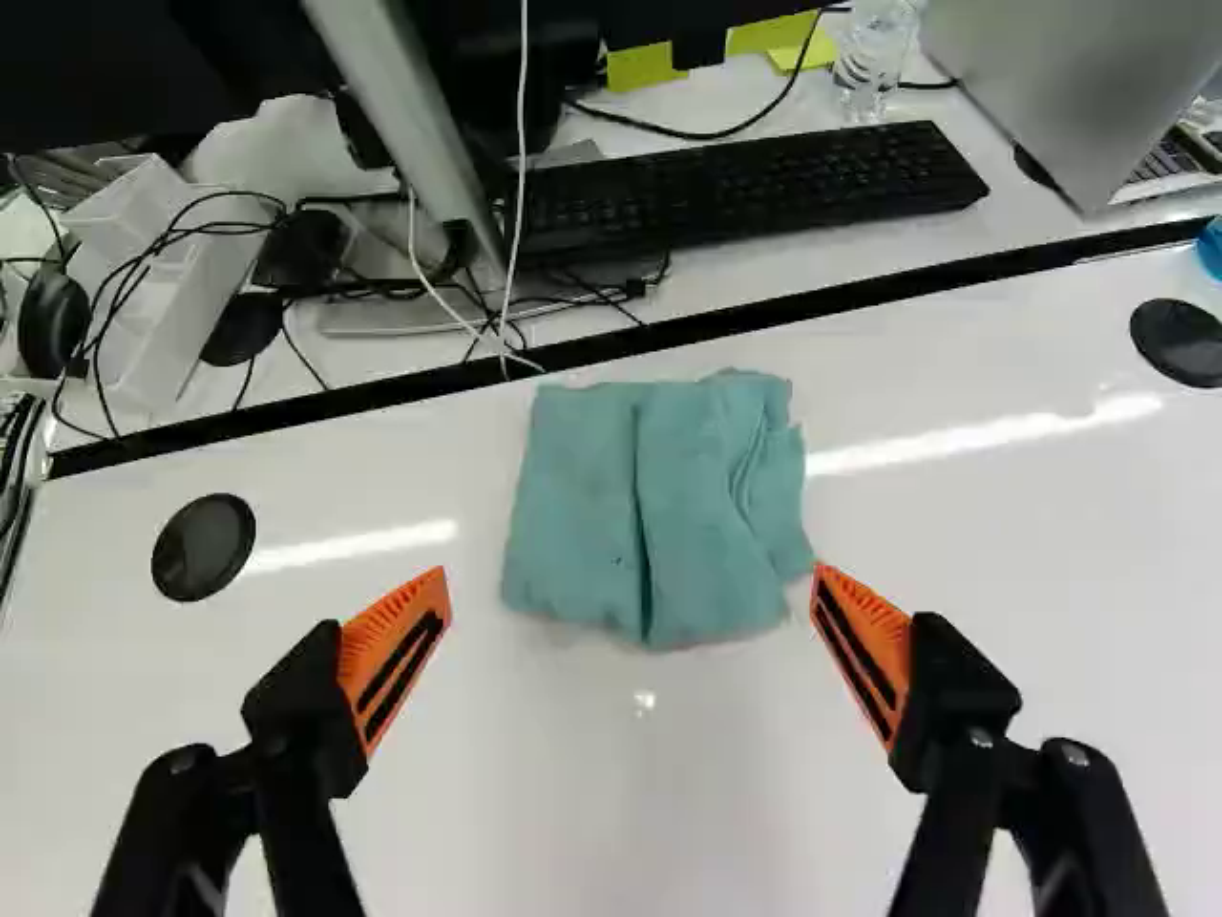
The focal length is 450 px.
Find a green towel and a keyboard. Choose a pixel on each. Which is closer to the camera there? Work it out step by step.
Green towel: pixel (655, 526), depth ≈ 31.6 cm
Keyboard: pixel (613, 209), depth ≈ 41.8 cm
Compare the depths: 31.6 < 41.8
Answer: green towel
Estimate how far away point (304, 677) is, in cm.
11.2
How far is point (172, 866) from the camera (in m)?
0.080
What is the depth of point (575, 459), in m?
0.348
